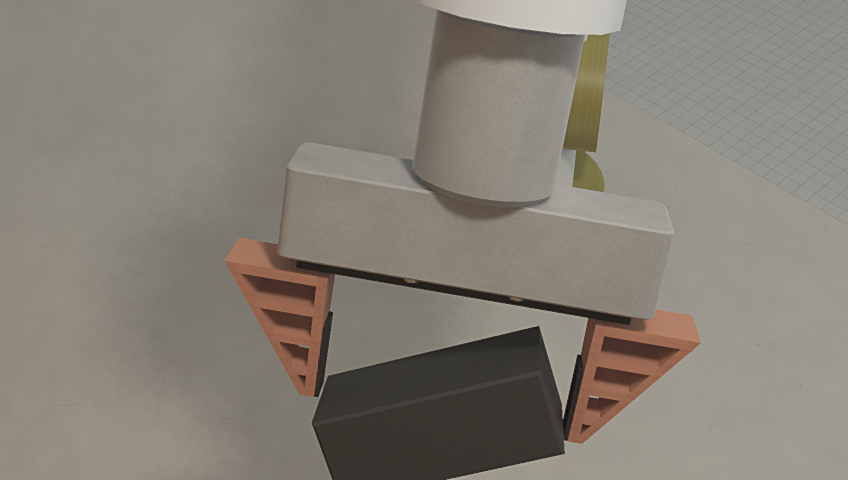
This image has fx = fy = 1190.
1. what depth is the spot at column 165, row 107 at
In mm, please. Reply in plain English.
It's about 1008 millimetres away.
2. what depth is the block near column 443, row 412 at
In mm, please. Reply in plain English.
It's about 385 millimetres away.
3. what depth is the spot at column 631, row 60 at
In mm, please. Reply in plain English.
It's about 2527 millimetres away.
